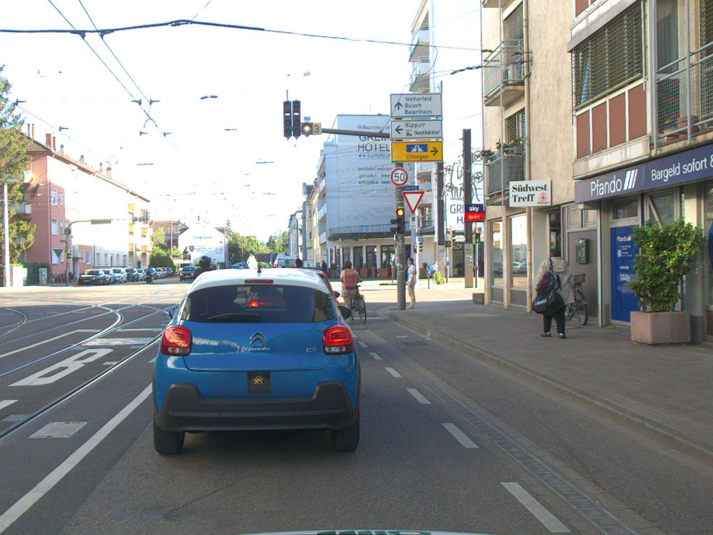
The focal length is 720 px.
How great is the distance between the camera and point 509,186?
1932cm

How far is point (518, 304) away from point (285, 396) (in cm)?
1602

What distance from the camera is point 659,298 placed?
1179 centimetres

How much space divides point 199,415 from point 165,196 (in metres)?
36.7

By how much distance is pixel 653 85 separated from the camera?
1186 centimetres

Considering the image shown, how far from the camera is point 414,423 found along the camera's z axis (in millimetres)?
7168

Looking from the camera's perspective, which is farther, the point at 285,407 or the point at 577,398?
the point at 577,398

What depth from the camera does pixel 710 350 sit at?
34.9 ft

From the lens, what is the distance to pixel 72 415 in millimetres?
7407

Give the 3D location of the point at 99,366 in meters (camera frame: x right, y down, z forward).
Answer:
(-3.95, 1.44, 10.94)

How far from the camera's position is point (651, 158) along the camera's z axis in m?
12.1

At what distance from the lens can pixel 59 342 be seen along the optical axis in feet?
47.9

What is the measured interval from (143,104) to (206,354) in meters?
14.0

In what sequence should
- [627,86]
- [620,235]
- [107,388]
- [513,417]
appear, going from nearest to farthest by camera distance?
[513,417] < [107,388] < [627,86] < [620,235]

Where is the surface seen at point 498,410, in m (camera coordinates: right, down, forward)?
(1.54, 1.47, 7.82)

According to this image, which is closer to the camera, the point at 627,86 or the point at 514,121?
the point at 627,86

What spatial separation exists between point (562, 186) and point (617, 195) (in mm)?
3256

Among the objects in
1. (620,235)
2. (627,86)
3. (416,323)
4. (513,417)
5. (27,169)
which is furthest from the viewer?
(27,169)

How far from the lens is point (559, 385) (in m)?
8.75

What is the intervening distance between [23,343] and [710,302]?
41.0ft

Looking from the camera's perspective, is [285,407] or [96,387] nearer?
[285,407]

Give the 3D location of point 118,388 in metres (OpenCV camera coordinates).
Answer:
(-3.02, 1.46, 9.05)

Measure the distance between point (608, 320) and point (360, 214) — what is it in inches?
2355
